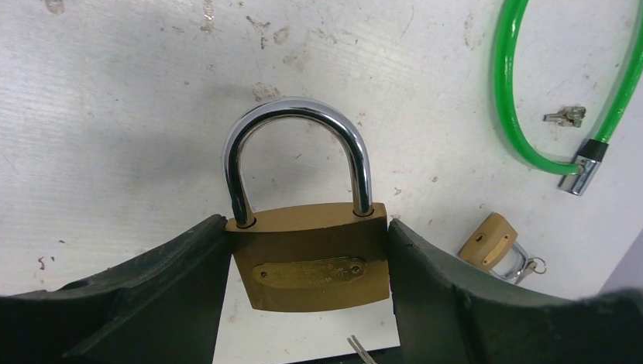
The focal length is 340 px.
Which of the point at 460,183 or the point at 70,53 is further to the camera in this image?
the point at 460,183

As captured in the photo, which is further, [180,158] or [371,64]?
[371,64]

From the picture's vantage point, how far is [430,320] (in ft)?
0.268

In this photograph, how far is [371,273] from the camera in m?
0.145

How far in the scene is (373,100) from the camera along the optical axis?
0.223 metres

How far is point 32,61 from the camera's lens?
0.143 m

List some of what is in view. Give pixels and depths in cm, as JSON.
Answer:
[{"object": "small brass padlock", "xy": [491, 243], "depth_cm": 32.6}]

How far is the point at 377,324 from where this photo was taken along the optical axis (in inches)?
13.11

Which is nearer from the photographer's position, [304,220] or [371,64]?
[304,220]

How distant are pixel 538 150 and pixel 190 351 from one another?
345mm

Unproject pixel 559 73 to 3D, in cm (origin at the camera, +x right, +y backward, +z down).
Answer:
(20.7, -29.0, -9.4)

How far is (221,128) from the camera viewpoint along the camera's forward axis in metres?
0.189

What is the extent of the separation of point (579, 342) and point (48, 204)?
214 millimetres

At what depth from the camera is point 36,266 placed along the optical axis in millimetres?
178

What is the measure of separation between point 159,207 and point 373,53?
160mm

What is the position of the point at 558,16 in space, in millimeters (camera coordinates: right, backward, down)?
(185, -261, -129)

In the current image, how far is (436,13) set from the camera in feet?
0.708

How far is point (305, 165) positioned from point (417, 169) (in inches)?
3.82
